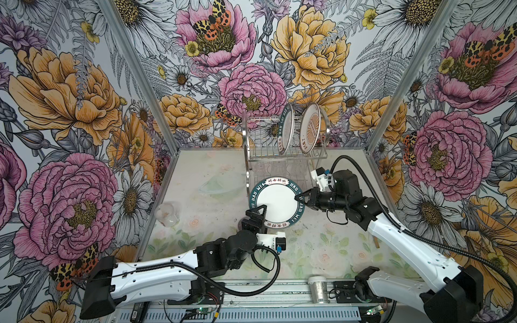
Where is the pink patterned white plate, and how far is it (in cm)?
(308, 135), 85.9 cm
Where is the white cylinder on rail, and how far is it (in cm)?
(318, 289), 72.3 cm
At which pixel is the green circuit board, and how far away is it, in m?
(201, 310), 0.716 m
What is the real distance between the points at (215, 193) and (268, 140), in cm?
45.1
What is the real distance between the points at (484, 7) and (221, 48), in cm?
89.3
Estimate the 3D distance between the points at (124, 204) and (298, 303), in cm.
77.6
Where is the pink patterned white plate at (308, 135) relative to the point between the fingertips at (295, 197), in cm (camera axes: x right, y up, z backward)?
7.1, 24.3, -10.5
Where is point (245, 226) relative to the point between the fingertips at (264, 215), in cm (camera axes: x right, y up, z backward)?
-6.0, -1.5, 8.4
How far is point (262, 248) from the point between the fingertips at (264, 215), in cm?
13.7
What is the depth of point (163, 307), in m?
0.714
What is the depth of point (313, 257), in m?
0.840
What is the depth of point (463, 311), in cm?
39.5
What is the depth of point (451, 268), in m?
0.418
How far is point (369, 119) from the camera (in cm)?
114.4
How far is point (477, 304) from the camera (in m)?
0.418
